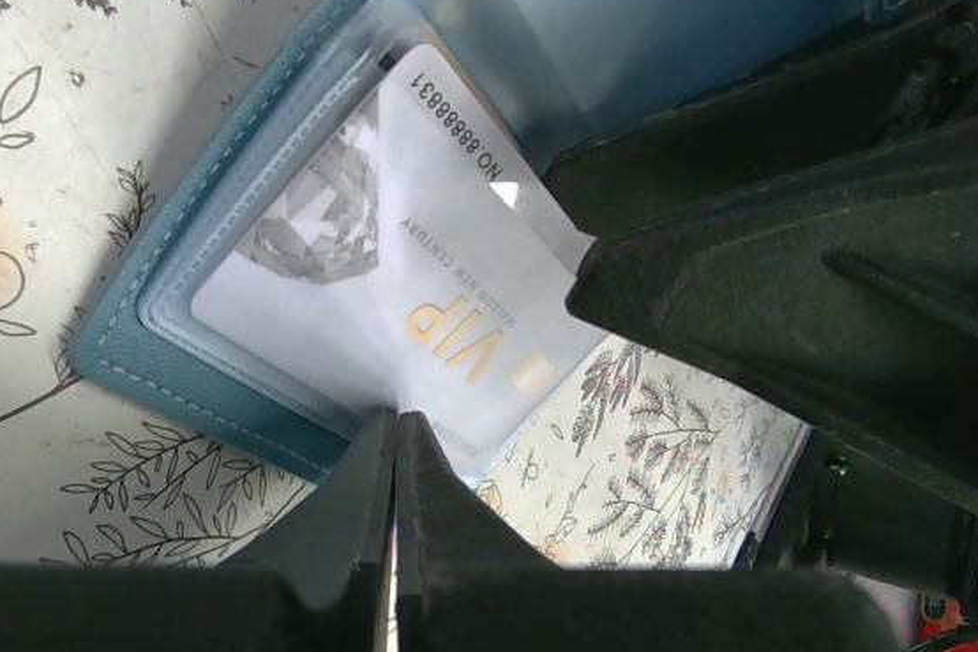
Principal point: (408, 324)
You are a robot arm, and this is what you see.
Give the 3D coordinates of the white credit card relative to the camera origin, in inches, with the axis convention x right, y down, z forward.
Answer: (-0.1, -0.3, 5.2)
